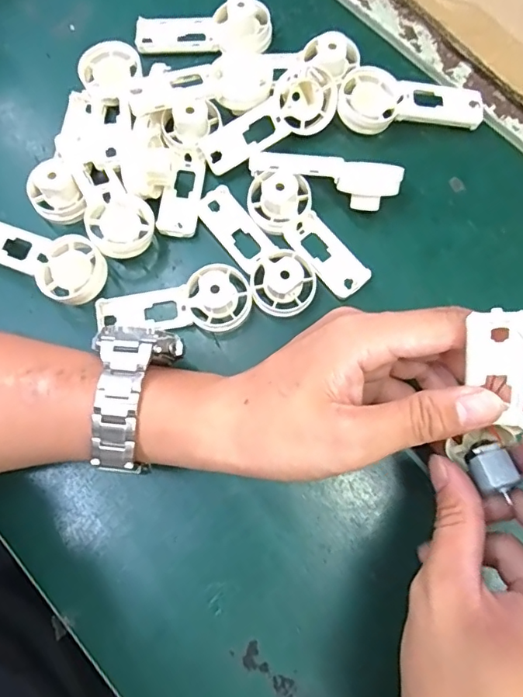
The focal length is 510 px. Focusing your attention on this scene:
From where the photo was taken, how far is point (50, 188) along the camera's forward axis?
31.4 centimetres

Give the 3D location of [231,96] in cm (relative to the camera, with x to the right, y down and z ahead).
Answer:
(-1.9, -16.2, 33.0)

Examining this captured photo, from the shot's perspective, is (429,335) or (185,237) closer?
(429,335)

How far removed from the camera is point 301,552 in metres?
0.28

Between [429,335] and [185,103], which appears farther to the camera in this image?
[185,103]

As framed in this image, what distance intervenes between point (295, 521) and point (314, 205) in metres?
0.19

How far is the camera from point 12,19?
0.37m

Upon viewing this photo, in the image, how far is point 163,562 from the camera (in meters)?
0.28

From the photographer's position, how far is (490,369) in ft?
0.71

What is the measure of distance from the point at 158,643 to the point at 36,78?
0.37 m

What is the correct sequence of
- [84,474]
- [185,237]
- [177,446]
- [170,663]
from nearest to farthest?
[177,446], [170,663], [84,474], [185,237]

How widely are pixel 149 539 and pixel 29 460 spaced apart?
0.256ft

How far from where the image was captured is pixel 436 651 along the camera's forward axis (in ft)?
0.64

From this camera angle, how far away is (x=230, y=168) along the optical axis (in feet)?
1.08

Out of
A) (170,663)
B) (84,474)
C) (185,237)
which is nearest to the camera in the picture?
(170,663)

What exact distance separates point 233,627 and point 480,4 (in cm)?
43.0

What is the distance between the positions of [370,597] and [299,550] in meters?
0.04

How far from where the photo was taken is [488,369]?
0.22m

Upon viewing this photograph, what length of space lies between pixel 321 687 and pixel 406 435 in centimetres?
15.0

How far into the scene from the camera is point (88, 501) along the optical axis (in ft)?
0.96

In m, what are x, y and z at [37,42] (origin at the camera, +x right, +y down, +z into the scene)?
(-0.161, -0.220, 0.368)

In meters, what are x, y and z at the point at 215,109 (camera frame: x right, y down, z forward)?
(-0.030, -0.154, 0.330)

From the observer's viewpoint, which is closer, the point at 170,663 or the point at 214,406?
the point at 214,406
